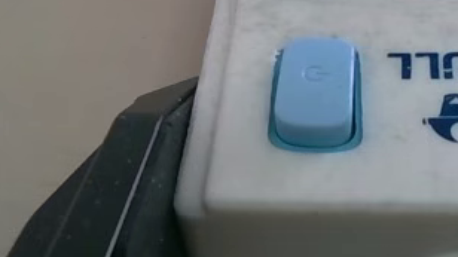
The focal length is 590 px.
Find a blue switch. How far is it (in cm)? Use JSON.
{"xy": [314, 92], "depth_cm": 7.9}
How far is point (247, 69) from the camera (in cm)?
8.8
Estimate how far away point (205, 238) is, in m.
0.075
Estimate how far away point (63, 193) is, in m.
0.066
